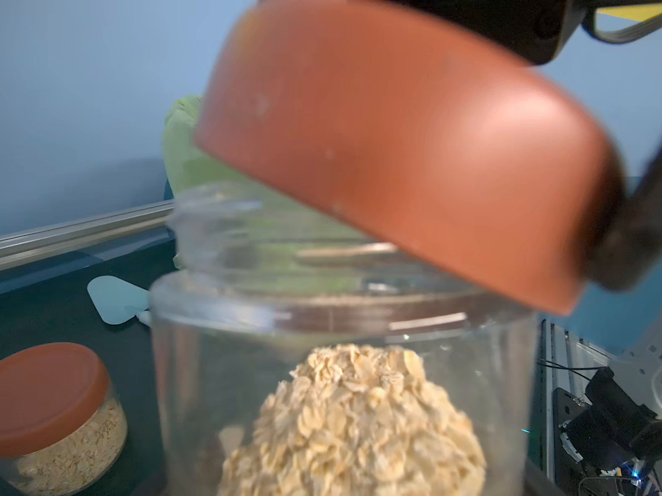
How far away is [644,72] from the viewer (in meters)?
0.467

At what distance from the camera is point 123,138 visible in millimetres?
445

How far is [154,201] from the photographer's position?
1.699 feet

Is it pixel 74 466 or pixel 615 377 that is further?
pixel 615 377

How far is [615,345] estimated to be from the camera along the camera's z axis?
1.950 ft

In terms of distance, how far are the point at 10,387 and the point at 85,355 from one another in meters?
0.043

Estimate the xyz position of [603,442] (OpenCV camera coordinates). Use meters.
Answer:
(0.348, 0.232, 0.329)

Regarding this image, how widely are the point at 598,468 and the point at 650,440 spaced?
3.73 inches

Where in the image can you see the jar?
(340, 327)

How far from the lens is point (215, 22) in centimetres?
48.6

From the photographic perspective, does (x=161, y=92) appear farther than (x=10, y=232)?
Yes

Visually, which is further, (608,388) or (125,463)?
(608,388)

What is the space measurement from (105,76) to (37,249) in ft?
0.776

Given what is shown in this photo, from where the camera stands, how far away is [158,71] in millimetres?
450

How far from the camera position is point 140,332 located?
374 mm

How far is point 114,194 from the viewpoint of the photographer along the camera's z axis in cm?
46.5

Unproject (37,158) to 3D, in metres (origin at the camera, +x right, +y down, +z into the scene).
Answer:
(-0.379, -0.107, 0.375)

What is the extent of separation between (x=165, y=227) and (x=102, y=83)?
0.733ft
